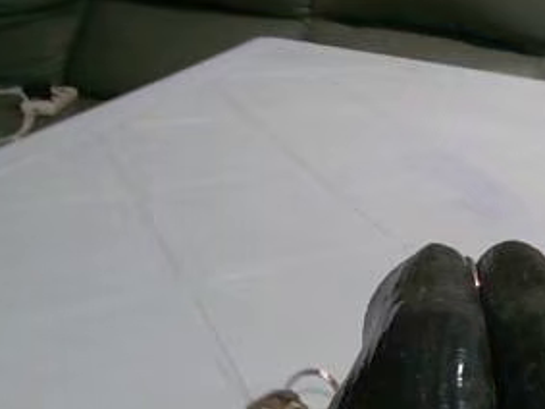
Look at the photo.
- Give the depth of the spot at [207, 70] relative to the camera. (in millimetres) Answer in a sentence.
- The spot at [207, 70] is at a depth of 700 mm.
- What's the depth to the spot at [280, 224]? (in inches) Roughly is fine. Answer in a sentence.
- From where the picture was taken, the spot at [280, 224] is about 16 in away.
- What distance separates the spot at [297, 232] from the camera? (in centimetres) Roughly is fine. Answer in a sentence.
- Relative to the camera, the spot at [297, 232] sits at a depth of 40 cm.
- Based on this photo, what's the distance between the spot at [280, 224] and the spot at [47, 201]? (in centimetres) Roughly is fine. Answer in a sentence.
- Measured point to point, the spot at [280, 224] and the spot at [47, 201] are 11 cm apart.
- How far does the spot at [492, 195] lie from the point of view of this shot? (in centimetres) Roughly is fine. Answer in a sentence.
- The spot at [492, 195] sits 46 cm from the camera.
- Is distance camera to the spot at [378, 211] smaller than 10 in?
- nope
